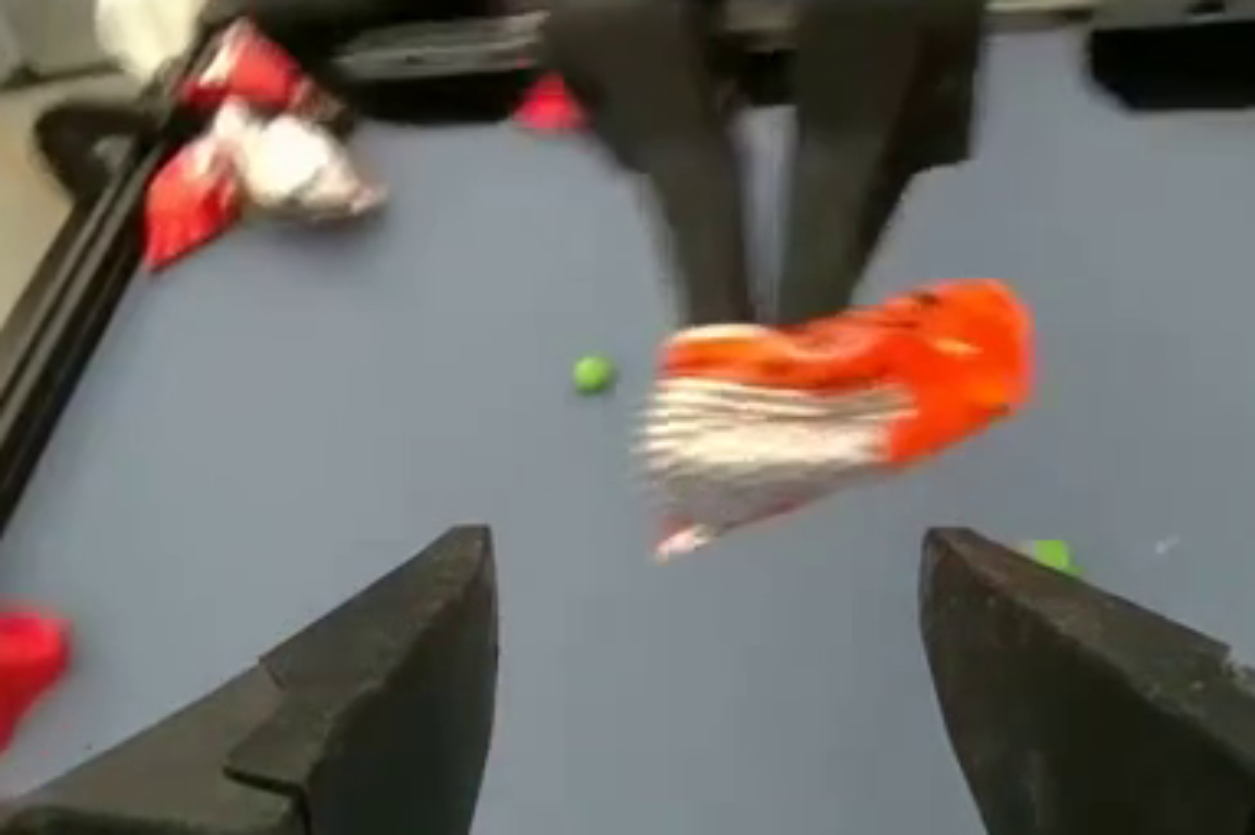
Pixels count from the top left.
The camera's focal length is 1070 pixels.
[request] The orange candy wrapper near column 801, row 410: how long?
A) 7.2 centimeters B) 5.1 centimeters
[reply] B
